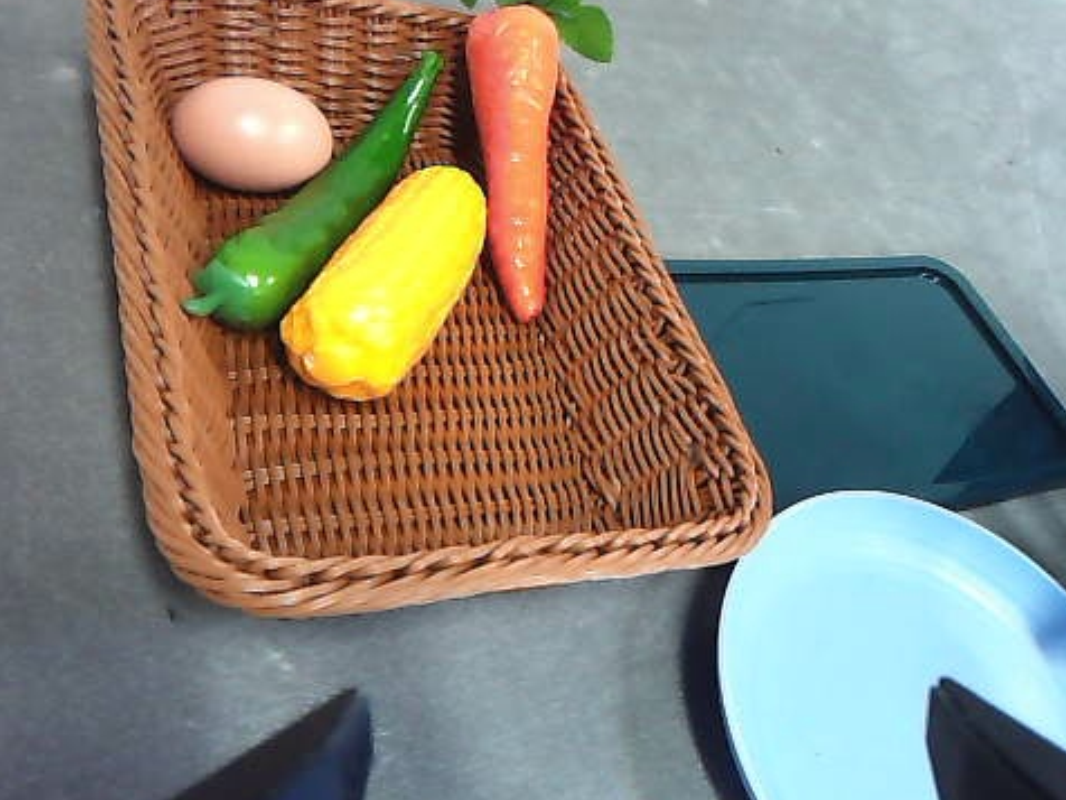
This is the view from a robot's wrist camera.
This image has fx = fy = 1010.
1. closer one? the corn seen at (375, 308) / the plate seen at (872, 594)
The corn.
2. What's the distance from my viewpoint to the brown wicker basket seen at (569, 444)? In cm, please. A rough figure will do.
40 cm.
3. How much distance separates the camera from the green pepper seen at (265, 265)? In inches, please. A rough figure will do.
14 in.
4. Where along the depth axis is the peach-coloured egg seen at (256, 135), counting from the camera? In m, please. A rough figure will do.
0.39 m.
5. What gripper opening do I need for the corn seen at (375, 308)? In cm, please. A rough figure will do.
4 cm.
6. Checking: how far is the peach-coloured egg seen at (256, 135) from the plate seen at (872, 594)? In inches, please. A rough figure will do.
12 in.
